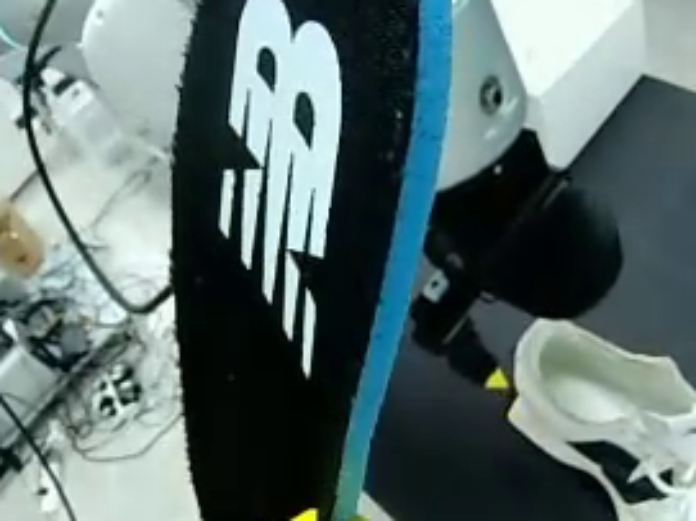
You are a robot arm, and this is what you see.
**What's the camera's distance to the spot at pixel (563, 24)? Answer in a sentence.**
It's 0.61m away.

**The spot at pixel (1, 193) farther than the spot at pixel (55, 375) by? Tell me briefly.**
Around 1.47m deeper.

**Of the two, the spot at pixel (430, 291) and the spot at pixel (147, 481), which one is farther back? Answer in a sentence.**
I think the spot at pixel (147, 481).

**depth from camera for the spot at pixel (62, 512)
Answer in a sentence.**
That's 1.49m.

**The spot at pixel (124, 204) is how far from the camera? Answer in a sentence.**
It's 2.58m away.

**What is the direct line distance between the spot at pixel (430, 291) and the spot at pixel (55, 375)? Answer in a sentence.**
It comes to 1.80m.

